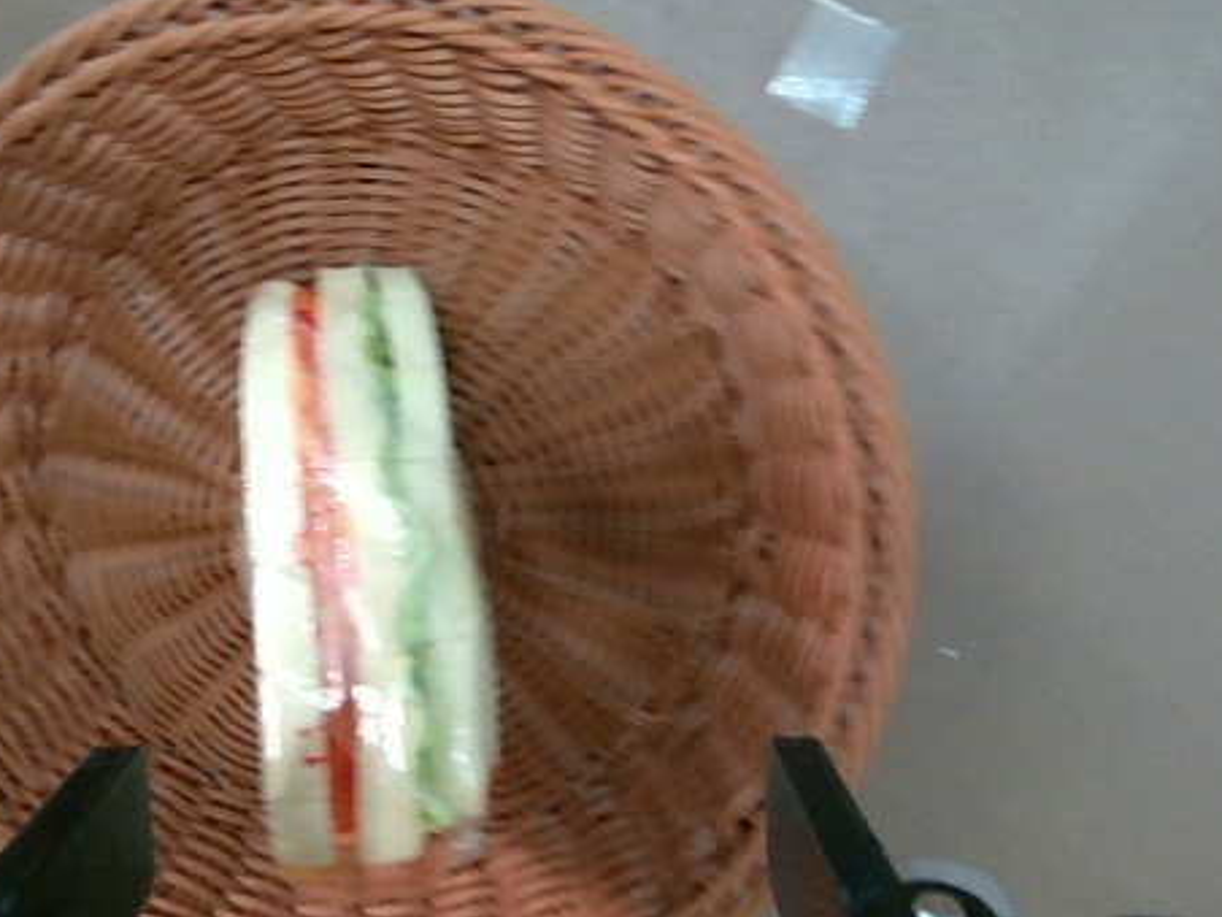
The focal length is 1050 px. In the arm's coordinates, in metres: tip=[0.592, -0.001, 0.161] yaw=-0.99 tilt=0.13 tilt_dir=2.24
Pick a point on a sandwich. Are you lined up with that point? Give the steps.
Sandwich: at (366, 572)
Where the gripper would land: (551, 460)
Gap right in the image ~ -0.034 m
Gap up in the image ~ -0.006 m
Image right, in the arm's axes = (cos(yaw), sin(yaw)) = (cos(-0.99), sin(-0.99)) = (0.549, -0.836)
Image up, in the arm's axes = (-sin(yaw), cos(yaw)) = (0.836, 0.549)
Move = gap right * image right + gap up * image up = -0.034 * (0.549, -0.836) + (-0.006) * (0.836, 0.549) = (-0.024, 0.025) m
Target = tip + move = (0.592, -0.001) + (-0.024, 0.025) = (0.568, 0.024) m
Distance to move = sqrt((-0.024)**2 + 0.025**2) = 0.035 m
Lined up (within 0.02 m)? 0.035 >= 0.02, so no
